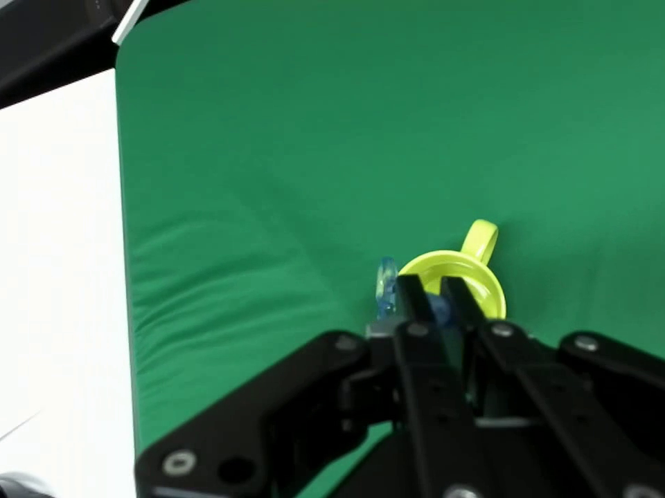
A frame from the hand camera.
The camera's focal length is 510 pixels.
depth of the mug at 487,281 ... 36.9 centimetres
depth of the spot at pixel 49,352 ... 62.4 centimetres
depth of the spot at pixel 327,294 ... 50.5 centimetres
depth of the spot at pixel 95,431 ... 57.8 centimetres
